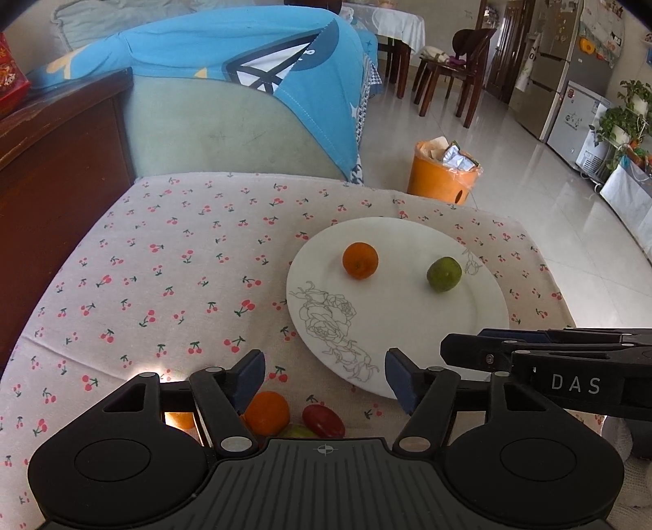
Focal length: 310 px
(1) If a fog effect that thickens with distance were added to this image, which of the smooth red oval fruit located at (318, 418) or the round orange fruit located at (361, 256) would look more washed out?
Solution: the round orange fruit
(2) Stretching a string straight from the camera to each, which of the round orange fruit located at (361, 256) or the smooth red oval fruit located at (318, 418) needs less string?
Solution: the smooth red oval fruit
(3) If you kept only the pixel columns with index below width / 2, would the orange bin located at (431, 179) still be visible?
Solution: no
(4) Moving the orange bin located at (431, 179) away from the photo's centre by pulling: which side is the puller on, right or left?
Solution: right
(5) After applying np.flipud to the image, which would appear higher, the round orange fruit located at (361, 256) or the smooth red oval fruit located at (318, 418)?
Solution: the smooth red oval fruit
